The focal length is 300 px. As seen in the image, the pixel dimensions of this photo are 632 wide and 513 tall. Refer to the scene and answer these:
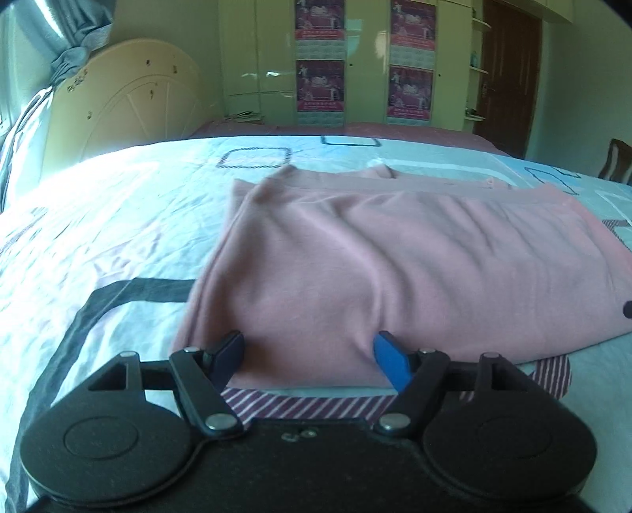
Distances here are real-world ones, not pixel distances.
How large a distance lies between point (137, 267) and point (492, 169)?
545 mm

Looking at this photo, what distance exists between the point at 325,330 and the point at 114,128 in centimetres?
117.7

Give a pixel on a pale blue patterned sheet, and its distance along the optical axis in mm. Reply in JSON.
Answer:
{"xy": [99, 237], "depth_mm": 251}

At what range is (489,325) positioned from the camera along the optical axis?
166 millimetres

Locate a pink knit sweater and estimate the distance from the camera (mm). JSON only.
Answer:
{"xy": [395, 264], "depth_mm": 200}

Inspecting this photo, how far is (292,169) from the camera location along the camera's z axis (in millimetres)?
338

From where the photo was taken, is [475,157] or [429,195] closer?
[429,195]

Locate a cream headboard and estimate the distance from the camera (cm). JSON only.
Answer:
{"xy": [130, 107], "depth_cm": 92.3}

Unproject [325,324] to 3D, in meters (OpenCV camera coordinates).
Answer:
(0.009, 0.032, 0.166)

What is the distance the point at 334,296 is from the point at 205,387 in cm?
11.8

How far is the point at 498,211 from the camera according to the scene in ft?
0.906

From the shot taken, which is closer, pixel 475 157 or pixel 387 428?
pixel 387 428

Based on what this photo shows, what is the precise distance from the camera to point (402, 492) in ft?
0.130

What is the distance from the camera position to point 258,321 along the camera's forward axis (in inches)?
6.57

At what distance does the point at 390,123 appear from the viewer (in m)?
2.261

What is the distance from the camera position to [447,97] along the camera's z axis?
81.37 inches

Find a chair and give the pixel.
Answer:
(616, 158)

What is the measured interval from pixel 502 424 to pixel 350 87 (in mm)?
2565

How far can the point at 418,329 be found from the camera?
0.163 m

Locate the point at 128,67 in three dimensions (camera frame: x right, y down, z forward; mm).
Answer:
(-747, -831, 829)

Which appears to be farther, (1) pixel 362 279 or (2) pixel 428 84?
(2) pixel 428 84
